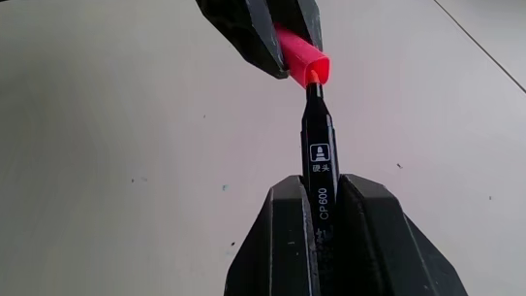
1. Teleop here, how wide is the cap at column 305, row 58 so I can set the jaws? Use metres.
I'd estimate 0.011 m.
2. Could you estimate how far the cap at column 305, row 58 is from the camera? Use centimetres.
I'd say 11.1 cm.
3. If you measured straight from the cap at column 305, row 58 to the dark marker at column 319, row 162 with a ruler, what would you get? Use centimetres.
I'd say 3.4 cm.
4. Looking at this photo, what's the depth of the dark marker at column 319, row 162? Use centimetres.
The dark marker at column 319, row 162 sits about 9.6 cm away.
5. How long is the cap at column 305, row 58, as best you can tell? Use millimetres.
It's 18 mm long.
